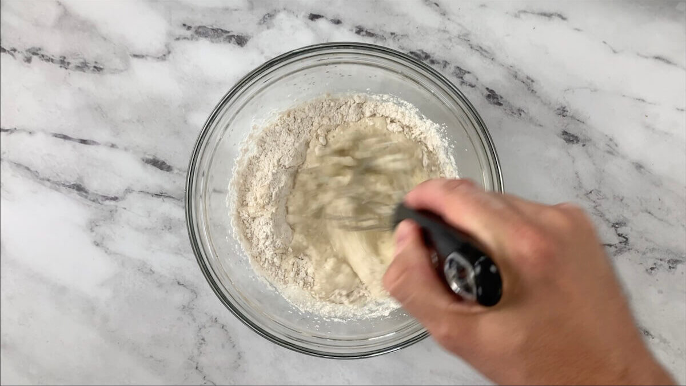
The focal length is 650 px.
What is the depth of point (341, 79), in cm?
51.1
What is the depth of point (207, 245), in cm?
50.2
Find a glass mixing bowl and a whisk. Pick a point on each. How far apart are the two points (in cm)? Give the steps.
Glass mixing bowl: pixel (273, 100), depth ≈ 51.3 cm
Whisk: pixel (388, 216), depth ≈ 49.3 cm
Gap in the image plane ≈ 12.7 cm
Depth gap = 51.3 - 49.3 = 2.0 cm
Distance = √(gap in the image plane² + depth gap²) = √(12.7² + 2.0²) = 12.9 cm
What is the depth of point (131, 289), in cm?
54.7
